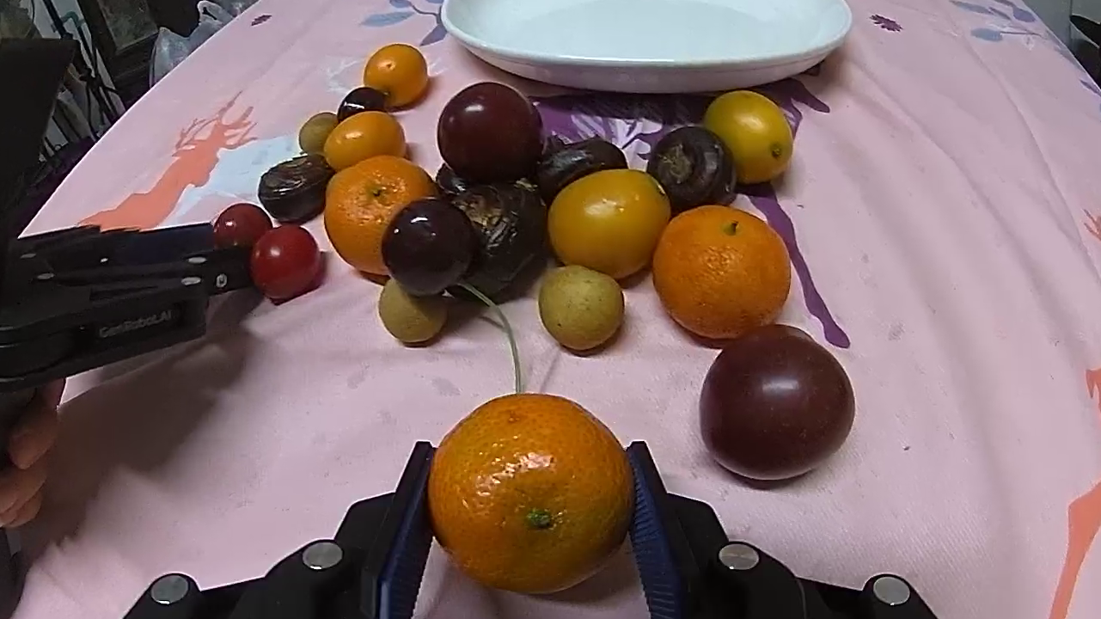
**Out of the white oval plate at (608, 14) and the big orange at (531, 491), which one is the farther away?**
The white oval plate sits farther back.

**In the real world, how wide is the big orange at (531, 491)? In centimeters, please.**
4.1 centimeters

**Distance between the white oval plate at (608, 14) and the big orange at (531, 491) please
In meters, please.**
0.326 meters

